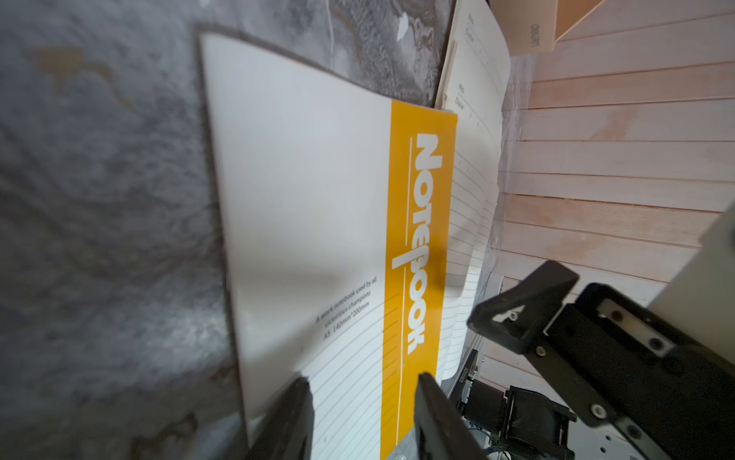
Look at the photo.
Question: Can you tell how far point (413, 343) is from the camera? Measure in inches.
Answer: About 7 in.

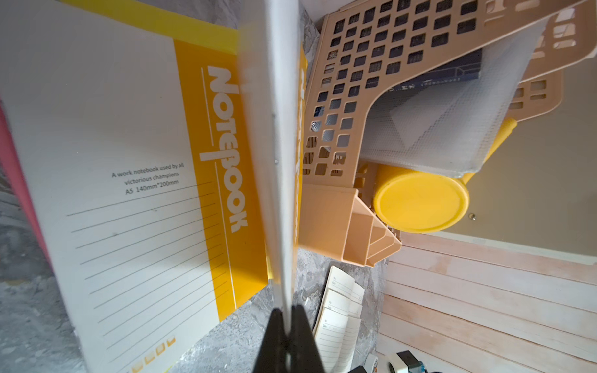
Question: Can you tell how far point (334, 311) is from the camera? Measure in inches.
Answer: About 16 in.

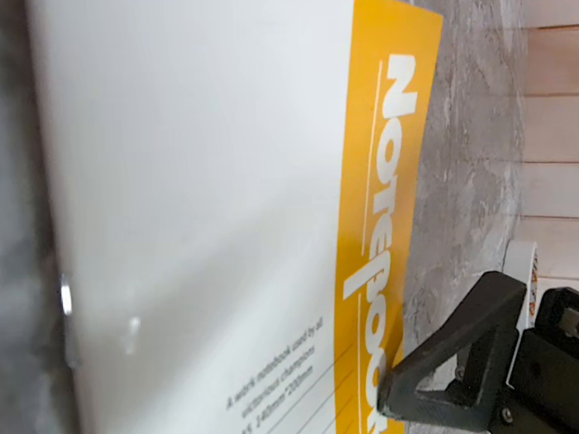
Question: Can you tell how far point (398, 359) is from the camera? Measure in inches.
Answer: About 8 in.

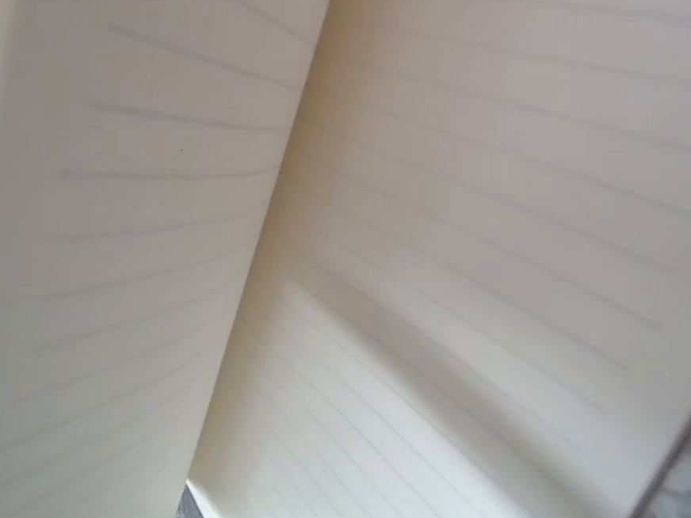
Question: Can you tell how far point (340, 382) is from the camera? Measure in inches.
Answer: About 6 in.

